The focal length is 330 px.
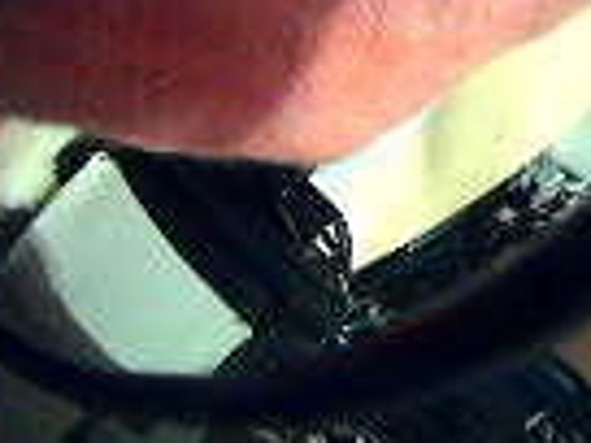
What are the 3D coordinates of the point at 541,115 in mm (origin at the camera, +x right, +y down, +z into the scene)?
(144, -48, 158)

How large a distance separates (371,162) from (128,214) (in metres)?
0.09

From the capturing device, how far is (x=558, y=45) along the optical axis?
0.12 metres

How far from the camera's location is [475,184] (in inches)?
7.09

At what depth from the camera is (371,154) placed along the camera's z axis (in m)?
0.13

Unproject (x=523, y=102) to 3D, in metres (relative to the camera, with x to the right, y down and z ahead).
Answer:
(0.119, -0.051, 0.142)

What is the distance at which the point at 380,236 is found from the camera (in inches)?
7.05

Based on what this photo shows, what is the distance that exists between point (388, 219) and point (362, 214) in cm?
1.9

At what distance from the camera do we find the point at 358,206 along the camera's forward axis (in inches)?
5.98

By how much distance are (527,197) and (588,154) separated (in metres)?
0.10

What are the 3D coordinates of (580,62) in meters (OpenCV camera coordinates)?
(0.173, -0.074, 0.139)

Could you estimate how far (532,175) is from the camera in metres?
0.30

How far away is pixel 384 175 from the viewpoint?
14.2 cm

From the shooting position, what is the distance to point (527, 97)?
141 mm

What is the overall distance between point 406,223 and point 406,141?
0.06 metres

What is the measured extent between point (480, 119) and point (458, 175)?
0.04 m

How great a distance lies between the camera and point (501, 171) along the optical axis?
184 millimetres
